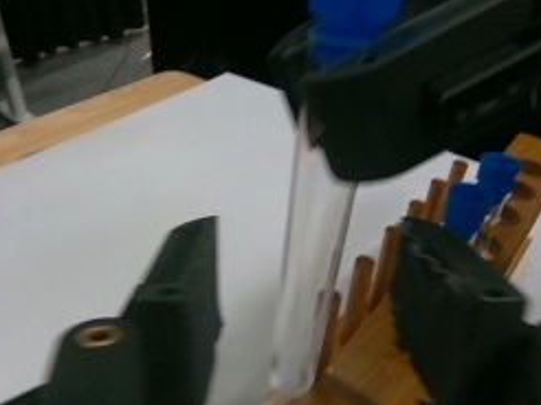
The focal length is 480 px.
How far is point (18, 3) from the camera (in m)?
1.97
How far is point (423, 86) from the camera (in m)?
0.08
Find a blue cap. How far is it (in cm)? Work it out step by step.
Position in the image: (355, 29)
Edges: (315, 22), (390, 22)
Size in the image = 390 - 315 = 75 px
Real size ~ 1.3 cm
Distance from the camera = focal length * real size / size in the image = 480 * 1.3 / 75 = 8.3 cm
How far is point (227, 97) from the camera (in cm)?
53.2
